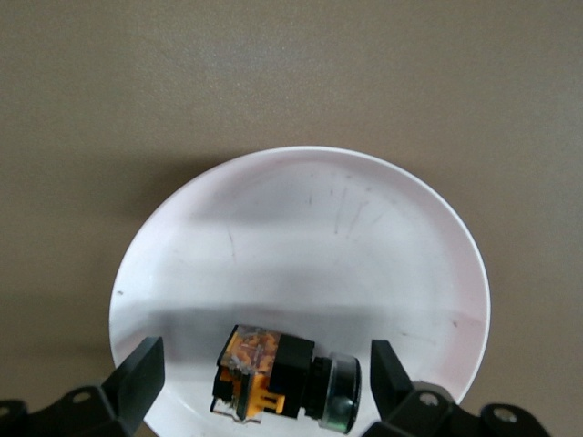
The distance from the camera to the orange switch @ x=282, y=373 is 160 mm.
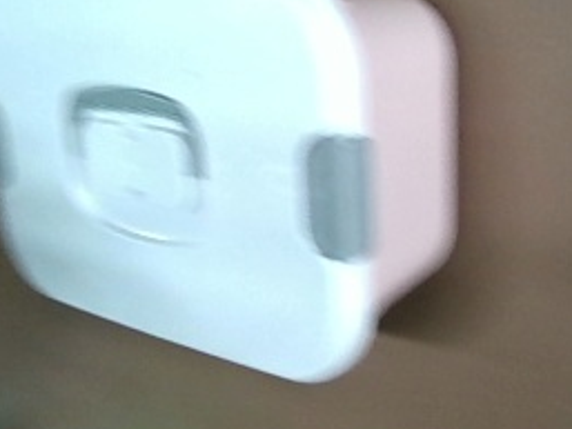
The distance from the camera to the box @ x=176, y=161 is 520 mm.
